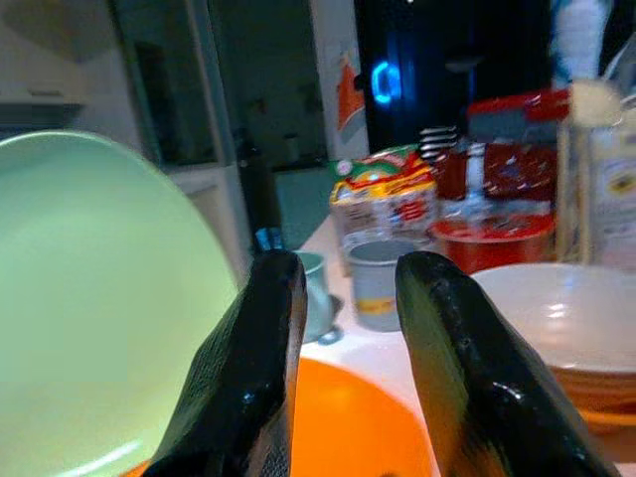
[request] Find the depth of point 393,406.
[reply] It's about 0.281 meters away.
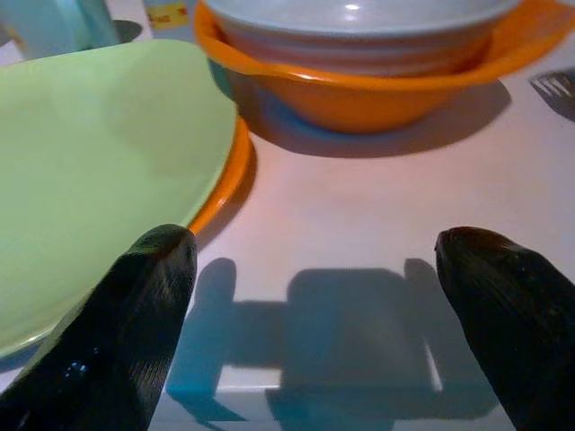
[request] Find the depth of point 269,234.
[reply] It's about 0.154 meters away.
